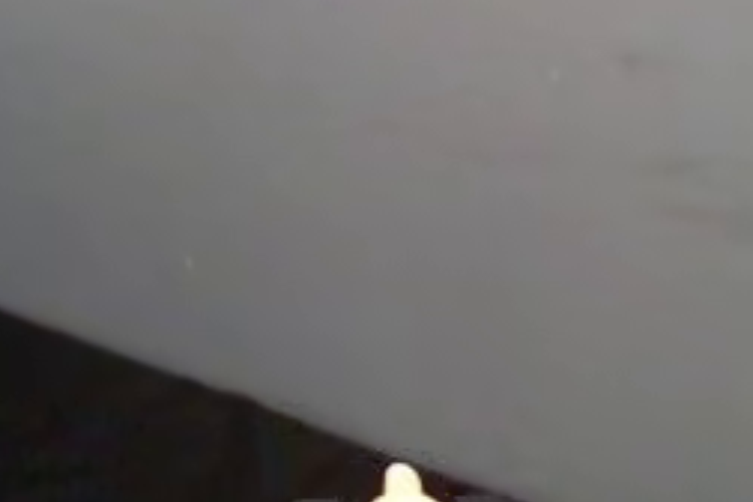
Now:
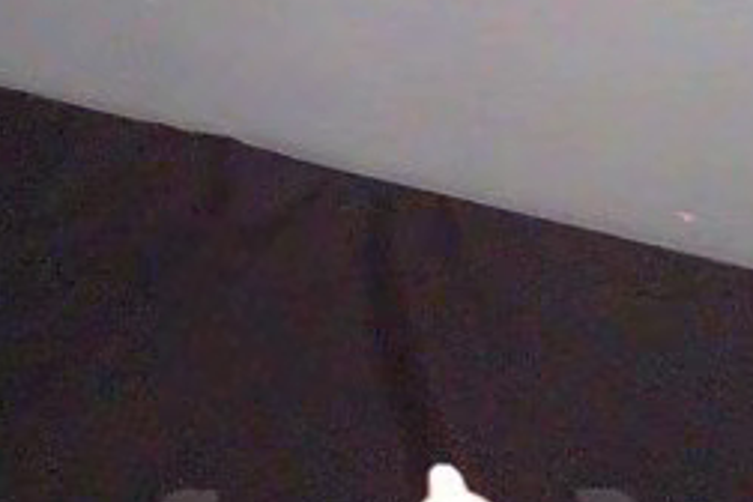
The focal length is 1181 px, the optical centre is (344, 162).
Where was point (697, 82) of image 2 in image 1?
[699, 403]
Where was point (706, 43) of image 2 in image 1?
[707, 369]
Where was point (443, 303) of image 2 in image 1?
out of view
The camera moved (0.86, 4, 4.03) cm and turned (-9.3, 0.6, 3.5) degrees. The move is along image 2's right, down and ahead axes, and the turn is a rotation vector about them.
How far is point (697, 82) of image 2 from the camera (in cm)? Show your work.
In image 1: (699, 403)
Lens distortion: small
Without the rotation = (699, 403) rotated by (9.3, -0.6, -3.5) degrees = (687, 187)
Shift in y = 187 − 82 = 105 px
Pixels from centre = 187 − 162 = 25 px
Depth = (focal length × move down − pixels from centre × move ahead) / shift = (1181 × 4 − 25 × 4.03) / 105 = (4724 − 100.75) / 105 = 4623.25 / 105 = 44.0 cm
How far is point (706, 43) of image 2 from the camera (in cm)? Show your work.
In image 1: (707, 369)
Lens distortion: small
Without the rotation = (707, 369) rotated by (9.3, -0.6, -3.5) degrees = (695, 153)
Shift in y = 153 − 43 = 110 px
Pixels from centre = 153 − 162 = -9 px
Depth = (focal length × move down − pixels from centre × move ahead) / shift = (1181 × 4 − (-9) × 4.03) / 110 = (4724 − (-36.27)) / 110 = 4760.27 / 110 = 43.3 cm
